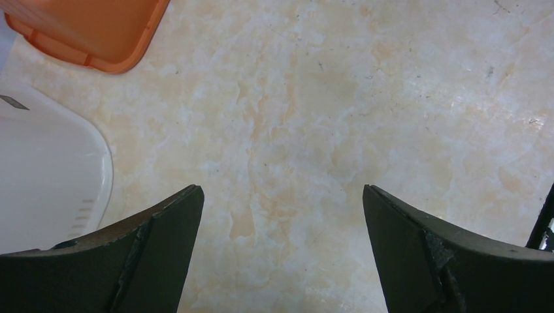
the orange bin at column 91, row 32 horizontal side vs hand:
left
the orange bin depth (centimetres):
32
